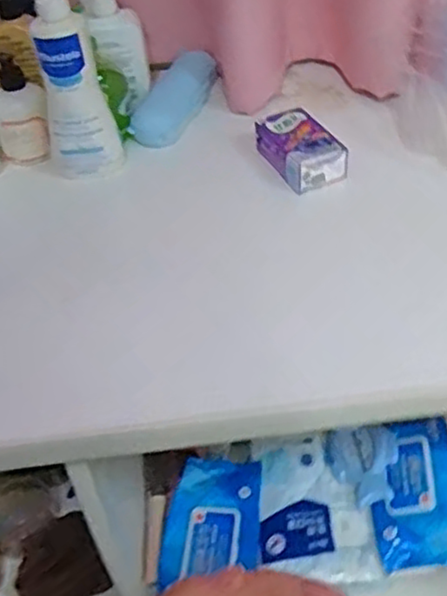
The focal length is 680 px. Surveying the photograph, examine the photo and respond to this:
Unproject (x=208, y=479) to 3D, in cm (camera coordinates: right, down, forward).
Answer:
(-1.6, 23.8, 97.1)

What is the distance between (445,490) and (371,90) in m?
0.548

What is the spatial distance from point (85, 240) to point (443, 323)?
0.474 meters

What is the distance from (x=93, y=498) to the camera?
3.410ft

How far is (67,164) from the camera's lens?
81.3 cm

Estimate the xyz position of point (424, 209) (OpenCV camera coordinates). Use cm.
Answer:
(25.8, -11.5, 84.7)

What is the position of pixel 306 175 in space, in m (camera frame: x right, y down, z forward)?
(0.097, -0.143, 0.772)

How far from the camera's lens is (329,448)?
99.3cm

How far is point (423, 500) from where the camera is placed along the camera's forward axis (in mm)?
915

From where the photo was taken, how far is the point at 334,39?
0.943 m

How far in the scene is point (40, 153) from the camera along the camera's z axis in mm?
854

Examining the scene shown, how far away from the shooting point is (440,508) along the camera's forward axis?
89.6 centimetres

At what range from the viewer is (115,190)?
0.847 meters

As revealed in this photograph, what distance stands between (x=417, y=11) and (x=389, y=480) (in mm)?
622

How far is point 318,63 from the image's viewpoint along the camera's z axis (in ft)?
3.160

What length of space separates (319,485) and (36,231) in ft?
1.648
